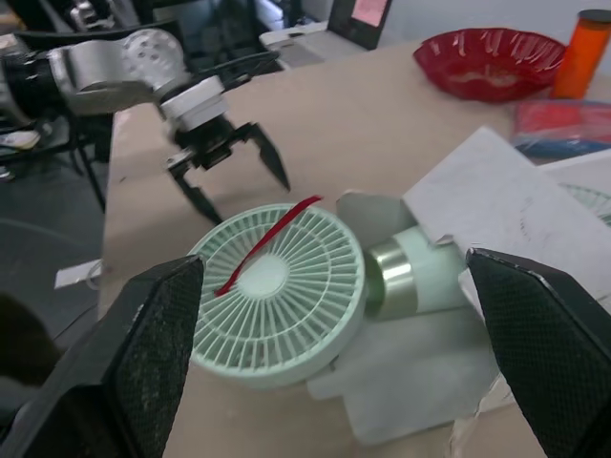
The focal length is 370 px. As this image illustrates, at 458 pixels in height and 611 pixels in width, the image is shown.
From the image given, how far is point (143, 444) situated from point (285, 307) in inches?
7.39

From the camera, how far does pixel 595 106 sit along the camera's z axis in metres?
0.49

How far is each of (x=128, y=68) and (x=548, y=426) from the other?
366 millimetres

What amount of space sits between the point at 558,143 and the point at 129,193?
1.738 ft

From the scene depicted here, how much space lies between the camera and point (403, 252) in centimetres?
28.0

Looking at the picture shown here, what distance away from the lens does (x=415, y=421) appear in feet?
0.84

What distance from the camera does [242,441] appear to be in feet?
0.83

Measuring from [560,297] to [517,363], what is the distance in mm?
19

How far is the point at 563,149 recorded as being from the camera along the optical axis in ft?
1.47

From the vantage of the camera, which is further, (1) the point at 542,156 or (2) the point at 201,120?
(1) the point at 542,156

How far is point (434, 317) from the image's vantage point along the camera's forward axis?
0.31 m

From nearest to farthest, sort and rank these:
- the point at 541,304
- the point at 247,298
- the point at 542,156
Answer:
1. the point at 541,304
2. the point at 247,298
3. the point at 542,156

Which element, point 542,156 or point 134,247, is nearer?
point 134,247

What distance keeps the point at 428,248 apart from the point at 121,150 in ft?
1.54

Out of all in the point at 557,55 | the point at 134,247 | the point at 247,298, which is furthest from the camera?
the point at 557,55

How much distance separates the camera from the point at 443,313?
31.0cm

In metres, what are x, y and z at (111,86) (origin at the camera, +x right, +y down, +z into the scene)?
(-0.167, -0.126, 0.318)

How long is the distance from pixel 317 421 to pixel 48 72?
35.5 cm

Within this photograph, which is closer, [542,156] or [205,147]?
[205,147]

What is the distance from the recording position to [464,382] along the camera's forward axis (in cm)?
27.0

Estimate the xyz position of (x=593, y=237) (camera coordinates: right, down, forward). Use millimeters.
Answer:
(180, 2, 232)

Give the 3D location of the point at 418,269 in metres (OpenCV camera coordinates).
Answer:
(0.083, 0.027, 0.274)

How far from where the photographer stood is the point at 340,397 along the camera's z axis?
0.27 meters
